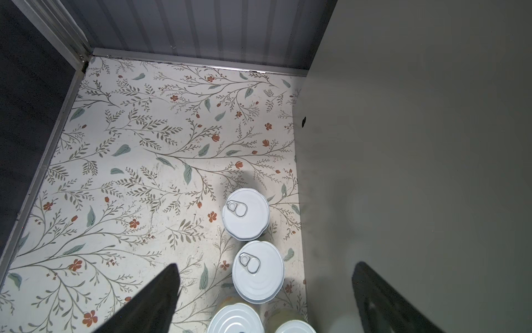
Along the tool's pointing axis, how far past the tip is the can @ <246, 207> (centimetres)? Digits only. Answer: 17.3
Which way is the can @ <246, 207> from the gripper, left or right? Answer: left
